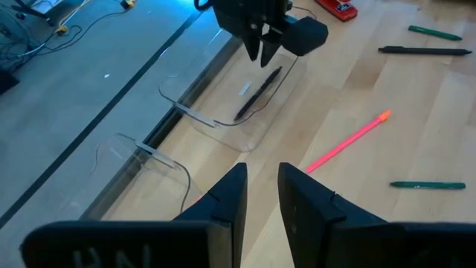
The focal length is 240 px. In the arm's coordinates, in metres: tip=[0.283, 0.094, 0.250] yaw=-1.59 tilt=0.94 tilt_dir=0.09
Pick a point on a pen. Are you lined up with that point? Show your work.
Pen: pixel (258, 94)
Where the gripper would land if lowered vertically: (277, 255)
Error right in the picture ≈ -0.012 m
Error up in the picture ≈ 0.281 m
Picture right, in the arm's axes = (cos(yaw), sin(yaw)) = (cos(-1.59), sin(-1.59)) = (-0.019, -1.000)
Picture up, in the arm's axes = (-sin(yaw), cos(yaw)) = (1.000, -0.019)
Move = error right × picture right + error up × picture up = -0.012 × (-0.019, -1.000) + 0.281 × (1.000, -0.019) = (0.281, 0.007) m
Goal = tip + move = (0.283, 0.094) + (0.281, 0.007) = (0.564, 0.101) m
Length of the move = √(0.281² + 0.007²) = 0.281 m
Lined up (within 0.02 m)? 0.281 ≥ 0.02, so no
